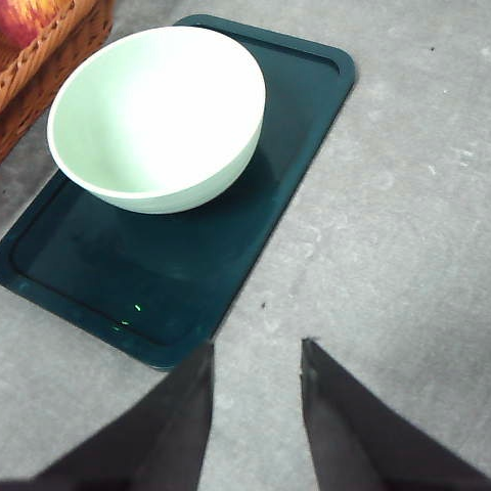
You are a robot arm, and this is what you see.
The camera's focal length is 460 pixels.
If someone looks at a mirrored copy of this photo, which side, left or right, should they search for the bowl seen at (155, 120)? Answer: Right.
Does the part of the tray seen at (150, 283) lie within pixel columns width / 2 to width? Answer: No.
